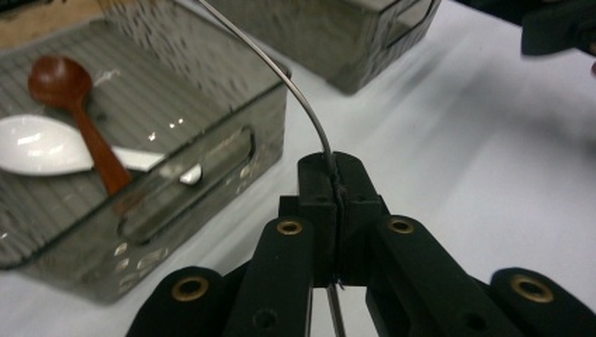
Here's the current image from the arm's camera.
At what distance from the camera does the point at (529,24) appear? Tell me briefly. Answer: From the lens, the point at (529,24) is about 15.4 cm away.
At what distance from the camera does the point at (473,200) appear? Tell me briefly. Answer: From the lens, the point at (473,200) is about 22.4 cm away.
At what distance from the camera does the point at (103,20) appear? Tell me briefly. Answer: From the lens, the point at (103,20) is about 30.9 cm away.
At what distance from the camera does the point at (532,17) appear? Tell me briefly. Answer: From the lens, the point at (532,17) is about 15.3 cm away.
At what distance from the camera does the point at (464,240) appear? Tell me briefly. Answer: From the lens, the point at (464,240) is about 20.5 cm away.
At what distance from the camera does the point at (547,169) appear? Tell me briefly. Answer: From the lens, the point at (547,169) is about 24.6 cm away.
